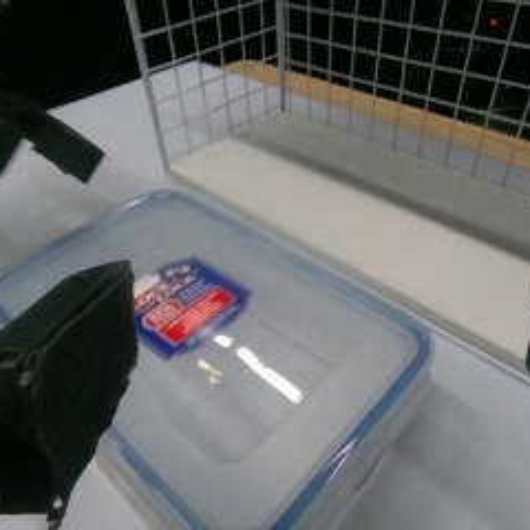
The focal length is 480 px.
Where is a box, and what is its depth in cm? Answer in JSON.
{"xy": [277, 391], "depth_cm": 17.9}
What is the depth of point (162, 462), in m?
0.16
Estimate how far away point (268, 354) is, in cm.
19.3
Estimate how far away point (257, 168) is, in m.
0.42
